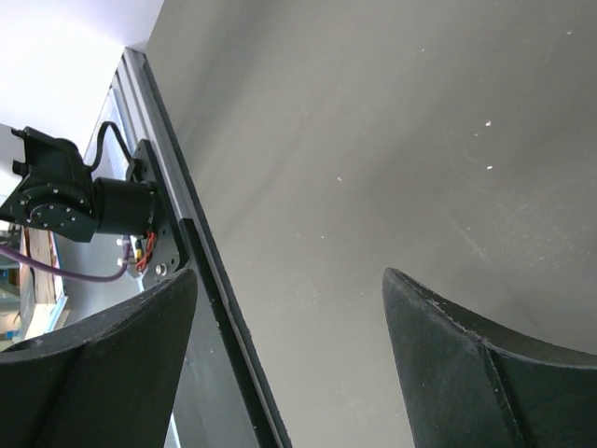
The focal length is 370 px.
### Not the pixel distance, the real one: how far is the point at (104, 86) from the point at (27, 151)? Roughly is fine.
36 cm

### Need to know the nearer one: the point at (27, 151) or the point at (293, 301).
the point at (293, 301)

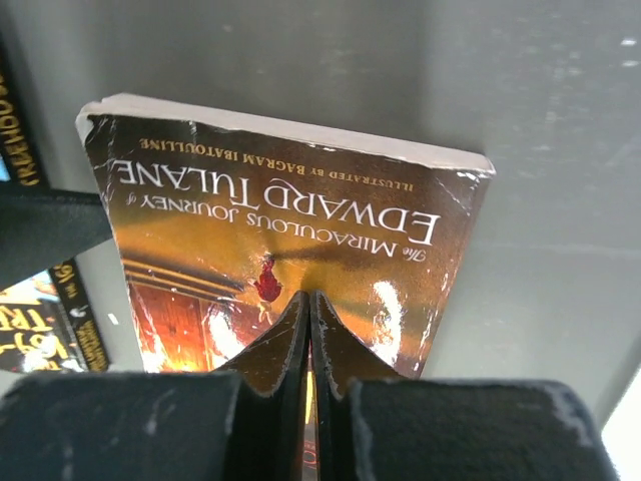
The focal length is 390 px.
### Not the pixel distance, the real one: how far is the point at (556, 91) from the point at (412, 283)? Roughly is fine.
7 cm

